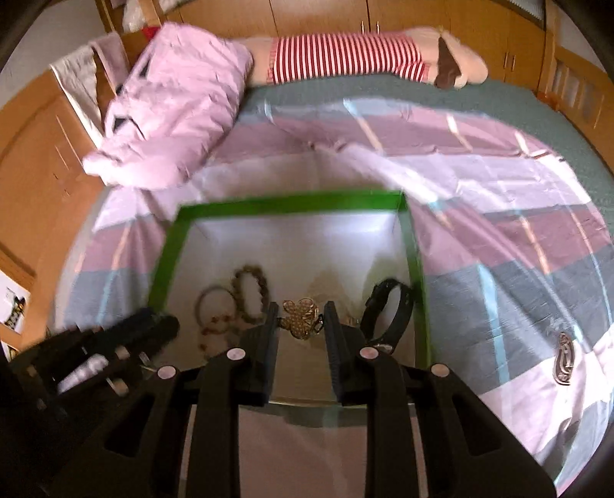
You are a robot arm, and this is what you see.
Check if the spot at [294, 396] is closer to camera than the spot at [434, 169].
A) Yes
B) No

A) Yes

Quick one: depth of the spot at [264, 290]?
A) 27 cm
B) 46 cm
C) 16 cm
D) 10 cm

A) 27 cm

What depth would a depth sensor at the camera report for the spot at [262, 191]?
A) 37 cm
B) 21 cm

A) 37 cm

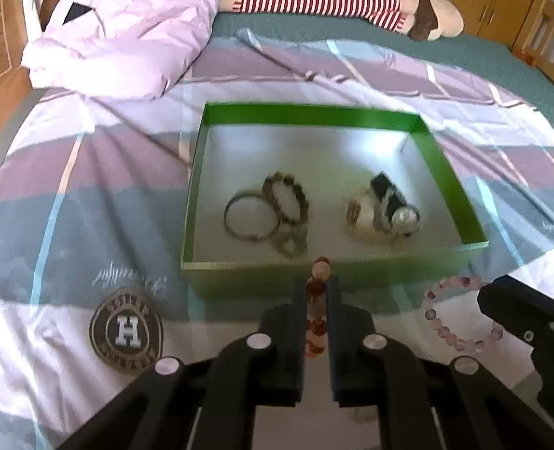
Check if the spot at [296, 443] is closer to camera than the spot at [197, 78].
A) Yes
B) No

A) Yes

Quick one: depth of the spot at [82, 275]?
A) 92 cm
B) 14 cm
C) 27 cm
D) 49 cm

C) 27 cm

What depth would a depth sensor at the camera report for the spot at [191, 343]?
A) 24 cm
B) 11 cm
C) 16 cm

A) 24 cm

